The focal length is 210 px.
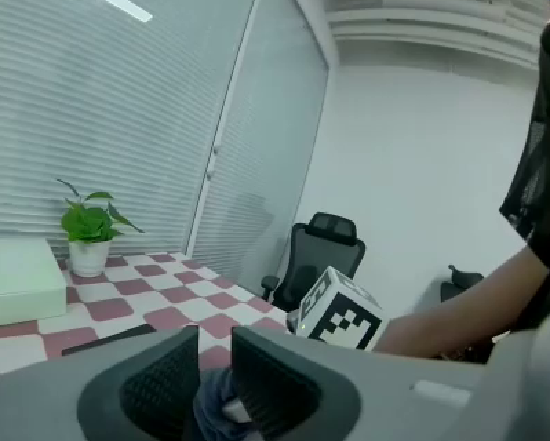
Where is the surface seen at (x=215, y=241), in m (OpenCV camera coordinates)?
(-0.281, 0.104, 0.967)

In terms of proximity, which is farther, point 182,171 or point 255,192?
point 255,192

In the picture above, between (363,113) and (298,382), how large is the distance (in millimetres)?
2100

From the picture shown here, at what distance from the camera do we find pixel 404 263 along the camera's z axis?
157.7 centimetres

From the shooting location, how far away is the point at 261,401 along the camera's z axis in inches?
3.16

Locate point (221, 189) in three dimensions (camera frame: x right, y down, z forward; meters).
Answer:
(-0.236, -0.142, 0.905)

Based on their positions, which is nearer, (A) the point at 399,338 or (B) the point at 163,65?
(A) the point at 399,338

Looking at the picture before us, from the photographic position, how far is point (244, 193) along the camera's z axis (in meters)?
1.078

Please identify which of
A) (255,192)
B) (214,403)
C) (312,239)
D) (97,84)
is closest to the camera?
(214,403)

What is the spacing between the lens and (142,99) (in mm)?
488

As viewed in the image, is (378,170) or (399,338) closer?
(399,338)

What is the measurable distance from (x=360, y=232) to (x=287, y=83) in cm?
119.5

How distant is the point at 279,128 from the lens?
4.007 ft

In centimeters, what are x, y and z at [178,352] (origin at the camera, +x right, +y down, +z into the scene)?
(-4.0, 6.0, 7.6)

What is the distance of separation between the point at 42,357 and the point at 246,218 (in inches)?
41.20

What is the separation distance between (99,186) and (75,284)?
0.289 m

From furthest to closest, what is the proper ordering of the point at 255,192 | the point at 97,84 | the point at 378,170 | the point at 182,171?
1. the point at 378,170
2. the point at 255,192
3. the point at 182,171
4. the point at 97,84

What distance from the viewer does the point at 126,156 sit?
49.1 cm

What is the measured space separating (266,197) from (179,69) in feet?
2.820

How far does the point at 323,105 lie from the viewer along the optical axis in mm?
1802

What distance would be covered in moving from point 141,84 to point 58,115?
0.259 m

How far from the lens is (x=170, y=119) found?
1.940 feet

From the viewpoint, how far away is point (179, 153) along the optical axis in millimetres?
664
